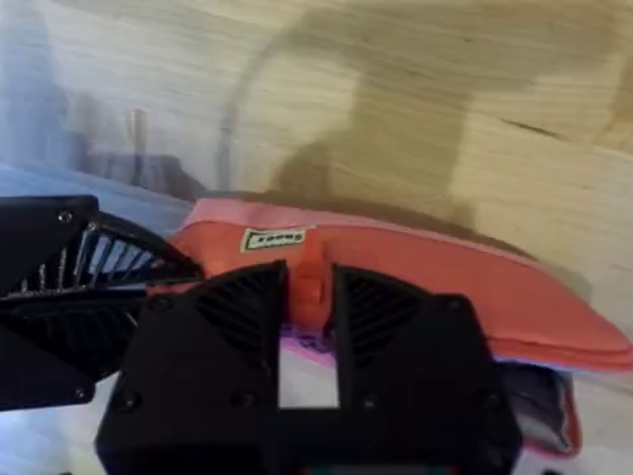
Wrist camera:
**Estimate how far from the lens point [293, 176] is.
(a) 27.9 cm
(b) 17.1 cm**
(a) 27.9 cm

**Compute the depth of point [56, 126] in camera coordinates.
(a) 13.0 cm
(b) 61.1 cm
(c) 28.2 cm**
(c) 28.2 cm

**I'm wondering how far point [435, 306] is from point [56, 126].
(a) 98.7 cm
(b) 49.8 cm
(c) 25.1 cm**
(c) 25.1 cm

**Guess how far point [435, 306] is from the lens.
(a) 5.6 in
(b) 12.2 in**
(a) 5.6 in

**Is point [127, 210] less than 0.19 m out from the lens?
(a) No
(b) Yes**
(a) No

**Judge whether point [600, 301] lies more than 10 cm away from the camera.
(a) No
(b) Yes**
(b) Yes

